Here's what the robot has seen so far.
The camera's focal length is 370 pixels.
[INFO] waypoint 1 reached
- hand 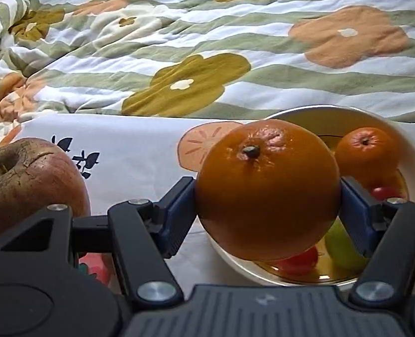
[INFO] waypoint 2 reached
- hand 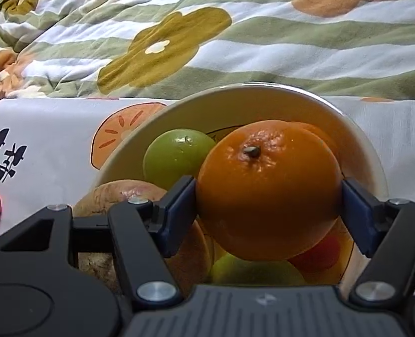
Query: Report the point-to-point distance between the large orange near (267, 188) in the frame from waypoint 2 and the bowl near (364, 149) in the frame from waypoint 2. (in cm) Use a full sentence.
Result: The segment joining the large orange near (267, 188) in the frame from waypoint 2 and the bowl near (364, 149) in the frame from waypoint 2 has a length of 10.8 cm.
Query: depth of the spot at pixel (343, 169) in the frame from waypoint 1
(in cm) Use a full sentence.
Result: The spot at pixel (343, 169) in the frame from waypoint 1 lies at roughly 30.7 cm from the camera.
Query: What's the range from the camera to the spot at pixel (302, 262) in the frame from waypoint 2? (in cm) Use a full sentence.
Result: Seen from the camera, the spot at pixel (302, 262) in the frame from waypoint 2 lies at a depth of 17.2 cm.
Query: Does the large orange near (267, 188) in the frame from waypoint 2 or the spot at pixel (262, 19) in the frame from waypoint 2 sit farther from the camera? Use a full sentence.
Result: Of the large orange near (267, 188) in the frame from waypoint 2 and the spot at pixel (262, 19) in the frame from waypoint 2, the one farther from the camera is the spot at pixel (262, 19) in the frame from waypoint 2.
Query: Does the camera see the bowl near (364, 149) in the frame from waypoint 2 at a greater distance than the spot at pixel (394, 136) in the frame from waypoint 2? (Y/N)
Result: N
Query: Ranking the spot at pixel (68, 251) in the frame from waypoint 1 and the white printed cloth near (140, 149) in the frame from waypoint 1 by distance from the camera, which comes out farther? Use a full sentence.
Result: Ranking the spot at pixel (68, 251) in the frame from waypoint 1 and the white printed cloth near (140, 149) in the frame from waypoint 1 by depth, the farther comes out as the white printed cloth near (140, 149) in the frame from waypoint 1.
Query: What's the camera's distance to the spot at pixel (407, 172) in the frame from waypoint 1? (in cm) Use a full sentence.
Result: Judging by eye, the spot at pixel (407, 172) in the frame from waypoint 1 is 30.3 cm from the camera.
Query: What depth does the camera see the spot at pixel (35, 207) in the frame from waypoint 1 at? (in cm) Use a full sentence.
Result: In camera coordinates, the spot at pixel (35, 207) in the frame from waypoint 1 has a depth of 15.7 cm.
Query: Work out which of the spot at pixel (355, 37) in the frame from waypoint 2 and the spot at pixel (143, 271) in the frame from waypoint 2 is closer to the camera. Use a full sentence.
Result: Of the spot at pixel (355, 37) in the frame from waypoint 2 and the spot at pixel (143, 271) in the frame from waypoint 2, the camera is closer to the spot at pixel (143, 271) in the frame from waypoint 2.
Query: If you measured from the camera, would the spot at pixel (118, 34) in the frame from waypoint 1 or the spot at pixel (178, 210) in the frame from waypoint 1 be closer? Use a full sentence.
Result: Comparing how far the spot at pixel (118, 34) in the frame from waypoint 1 and the spot at pixel (178, 210) in the frame from waypoint 1 are from the camera, the nearer is the spot at pixel (178, 210) in the frame from waypoint 1.
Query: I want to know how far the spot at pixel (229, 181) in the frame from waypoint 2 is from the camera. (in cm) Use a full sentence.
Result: The camera sees the spot at pixel (229, 181) in the frame from waypoint 2 at a depth of 12.5 cm.
